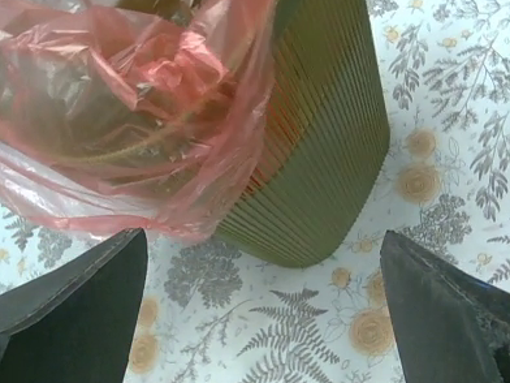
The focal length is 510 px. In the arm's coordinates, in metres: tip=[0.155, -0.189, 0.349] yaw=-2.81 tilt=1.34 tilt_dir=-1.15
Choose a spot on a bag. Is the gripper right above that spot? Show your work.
Bag: at (103, 65)
Going straight down, the gripper lands at: (400, 362)
Error right in the image ≈ -0.076 m
Error up in the image ≈ 0.089 m
Image right, in the arm's axes = (cos(yaw), sin(yaw)) = (cos(-2.81), sin(-2.81)) = (-0.946, -0.326)
Image up, in the arm's axes = (-sin(yaw), cos(yaw)) = (0.326, -0.946)
Move = error right × image right + error up × image up = -0.076 × (-0.946, -0.326) + 0.089 × (0.326, -0.946) = (0.101, -0.059) m
Target = tip + move = (0.155, -0.189) + (0.101, -0.059) = (0.256, -0.248) m
Distance to move = √(0.101² + (-0.059)²) = 0.117 m
Lined up (within 0.02 m)? 0.117 ≥ 0.02, so no
